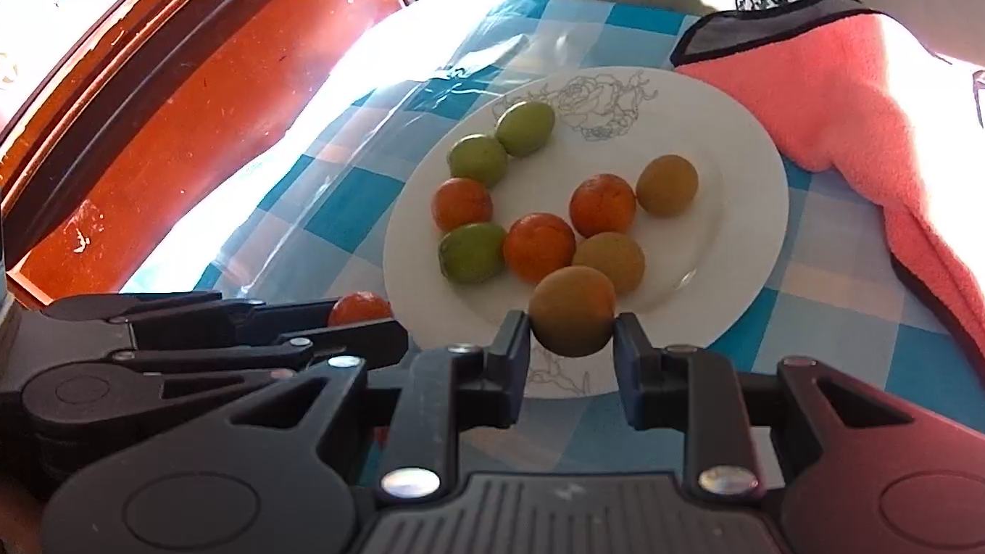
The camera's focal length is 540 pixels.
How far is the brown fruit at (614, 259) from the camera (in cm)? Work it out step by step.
True span ~ 2.8 cm
Edges: (587, 239), (641, 279)
Apparent span = sqrt((641 - 587)**2 + (279 - 239)**2) = 67 px
Depth = focal length * true span / apparent span = 540 * 2.8 / 67 = 22.6 cm
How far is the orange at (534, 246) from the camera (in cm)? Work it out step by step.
True span ~ 3.3 cm
Edges: (506, 262), (570, 227)
Apparent span = sqrt((570 - 506)**2 + (262 - 227)**2) = 73 px
Depth = focal length * true span / apparent span = 540 * 3.3 / 73 = 24.4 cm
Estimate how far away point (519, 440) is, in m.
0.207
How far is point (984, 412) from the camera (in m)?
0.157
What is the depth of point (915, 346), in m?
0.185
